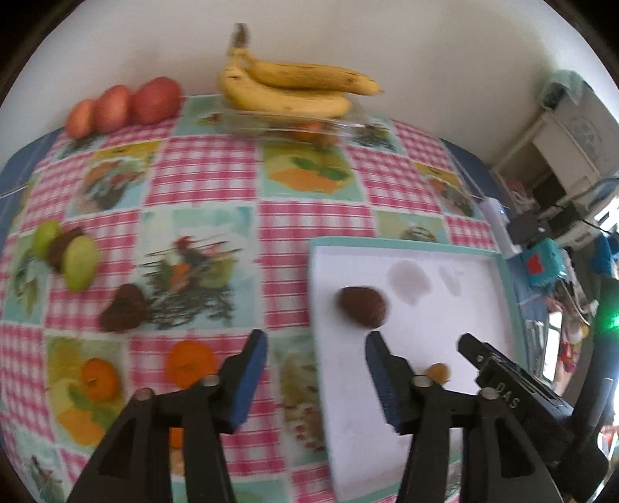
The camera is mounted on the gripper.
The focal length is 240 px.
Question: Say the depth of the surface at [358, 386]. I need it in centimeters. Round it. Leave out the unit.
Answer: 18

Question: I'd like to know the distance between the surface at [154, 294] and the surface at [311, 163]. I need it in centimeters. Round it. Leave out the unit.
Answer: 22

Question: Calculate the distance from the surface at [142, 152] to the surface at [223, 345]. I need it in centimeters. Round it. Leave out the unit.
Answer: 26

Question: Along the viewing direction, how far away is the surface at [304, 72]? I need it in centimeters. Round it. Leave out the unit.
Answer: 21

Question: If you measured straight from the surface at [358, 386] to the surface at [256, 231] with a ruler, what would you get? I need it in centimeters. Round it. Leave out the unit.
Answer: 17

